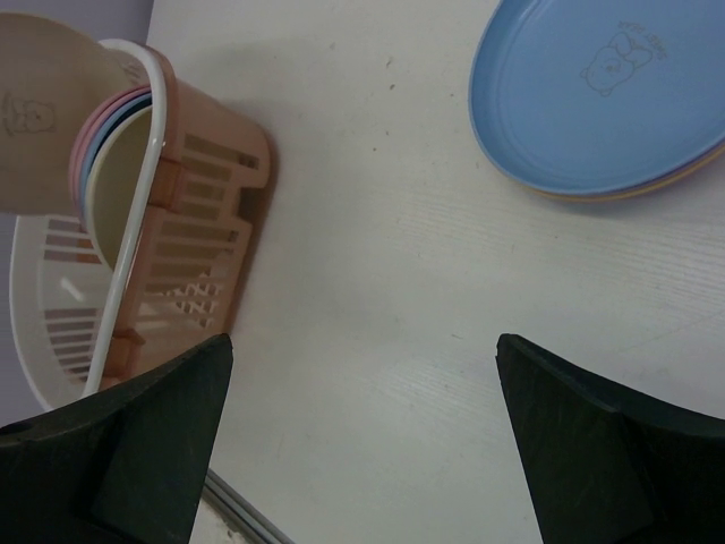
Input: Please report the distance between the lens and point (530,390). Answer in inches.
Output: The depth is 4.7 inches.
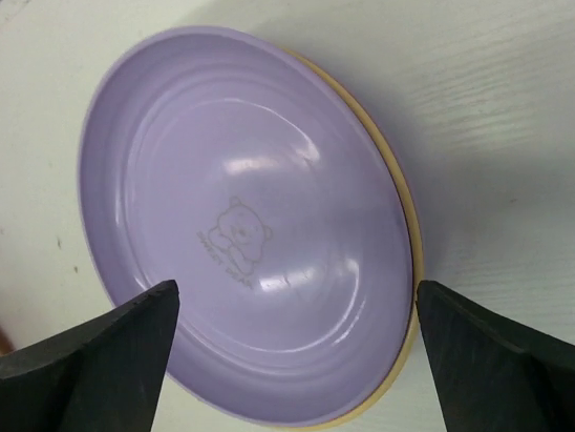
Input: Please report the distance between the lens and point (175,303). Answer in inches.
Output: The depth is 5.8 inches.
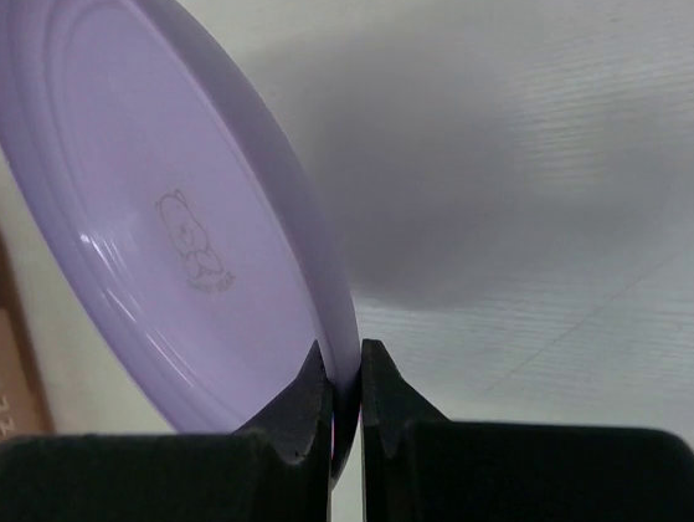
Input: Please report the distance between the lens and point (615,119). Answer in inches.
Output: The depth is 7.9 inches.
